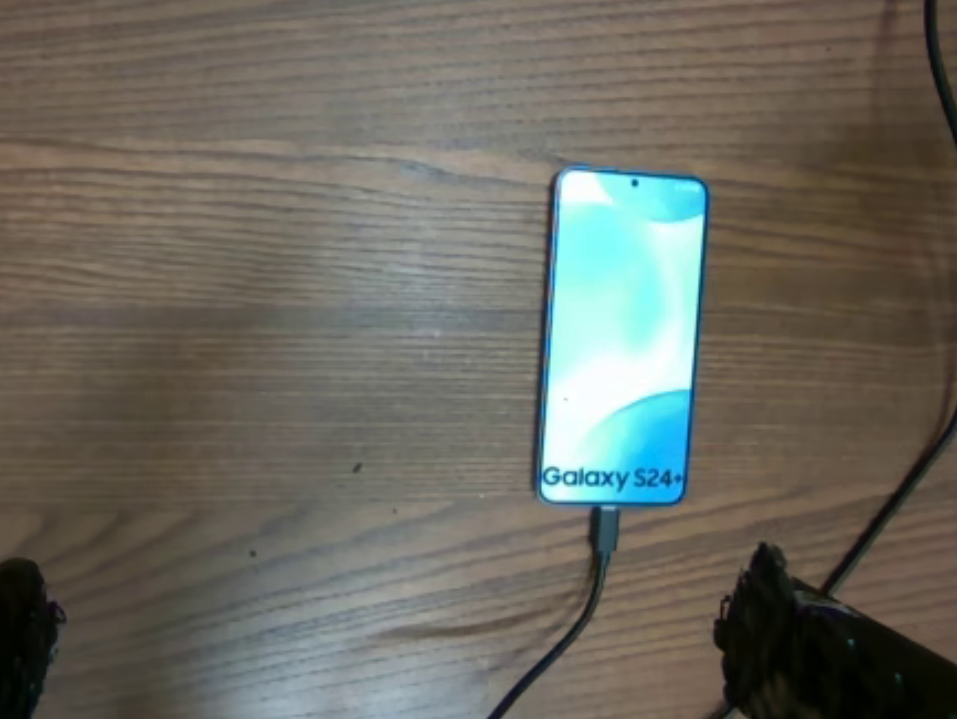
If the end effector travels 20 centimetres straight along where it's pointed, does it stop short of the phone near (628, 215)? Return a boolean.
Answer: True
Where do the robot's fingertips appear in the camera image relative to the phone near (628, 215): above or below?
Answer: The robot's fingertips appear below the phone near (628, 215) in the camera image.
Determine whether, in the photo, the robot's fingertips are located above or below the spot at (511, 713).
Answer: In the photo, the robot's fingertips are above the spot at (511, 713).
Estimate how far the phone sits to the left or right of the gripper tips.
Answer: 10.6 centimetres right or so.
